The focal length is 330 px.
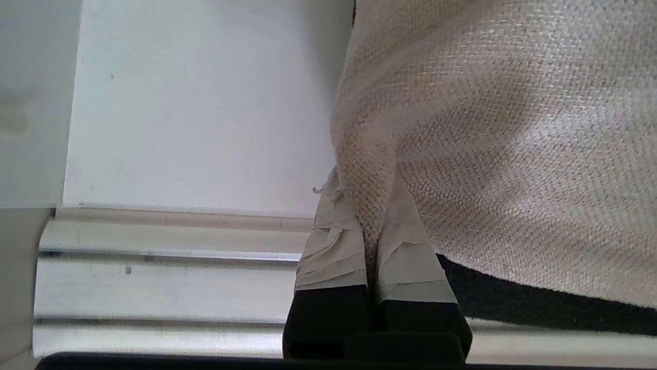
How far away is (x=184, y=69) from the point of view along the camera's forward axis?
0.188m

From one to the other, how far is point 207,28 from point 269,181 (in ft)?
0.302

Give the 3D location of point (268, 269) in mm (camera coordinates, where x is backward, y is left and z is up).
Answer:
(-207, 36, -49)

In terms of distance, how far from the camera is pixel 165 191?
197 mm

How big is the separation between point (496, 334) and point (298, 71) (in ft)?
0.711

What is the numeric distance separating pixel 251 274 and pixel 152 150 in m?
0.093

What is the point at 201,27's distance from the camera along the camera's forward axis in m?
0.187

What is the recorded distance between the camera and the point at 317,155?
0.654 feet

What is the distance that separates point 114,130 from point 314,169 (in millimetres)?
113

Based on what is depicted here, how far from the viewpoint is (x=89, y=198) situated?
187 millimetres

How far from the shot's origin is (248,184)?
0.654ft

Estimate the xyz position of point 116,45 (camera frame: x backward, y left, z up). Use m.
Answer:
(-0.177, 0.111, 0.076)

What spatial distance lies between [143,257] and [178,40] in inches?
4.98

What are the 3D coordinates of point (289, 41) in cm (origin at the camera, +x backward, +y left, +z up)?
(-19.4, 2.2, 8.6)

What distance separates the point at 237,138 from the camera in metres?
0.195

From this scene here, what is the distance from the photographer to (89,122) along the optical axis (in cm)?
18.1

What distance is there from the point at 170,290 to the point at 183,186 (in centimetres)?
6.4

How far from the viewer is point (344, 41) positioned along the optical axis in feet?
0.643
